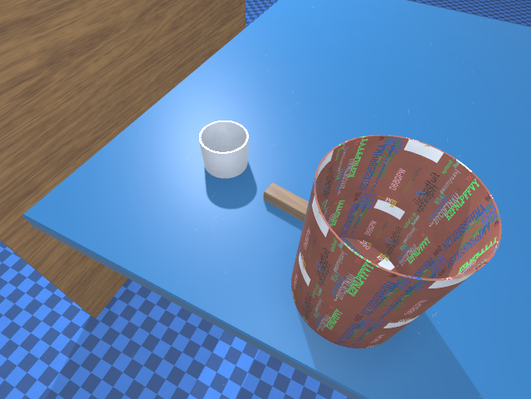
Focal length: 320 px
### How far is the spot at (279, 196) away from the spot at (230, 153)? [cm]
8.7 cm

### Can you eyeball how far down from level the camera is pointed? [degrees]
52°

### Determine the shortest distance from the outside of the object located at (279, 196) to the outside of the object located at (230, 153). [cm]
5.3 cm

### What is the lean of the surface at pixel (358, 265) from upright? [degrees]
0°

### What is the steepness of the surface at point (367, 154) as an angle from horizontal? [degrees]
90°

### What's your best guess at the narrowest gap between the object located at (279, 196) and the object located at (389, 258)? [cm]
3.0 cm

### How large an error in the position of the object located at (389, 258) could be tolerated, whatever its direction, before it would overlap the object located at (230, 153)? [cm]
14.8 cm

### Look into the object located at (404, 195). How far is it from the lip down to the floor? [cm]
16.7 cm

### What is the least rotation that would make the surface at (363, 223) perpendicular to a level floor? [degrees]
0°

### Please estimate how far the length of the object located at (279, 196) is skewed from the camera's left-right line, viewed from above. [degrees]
34°

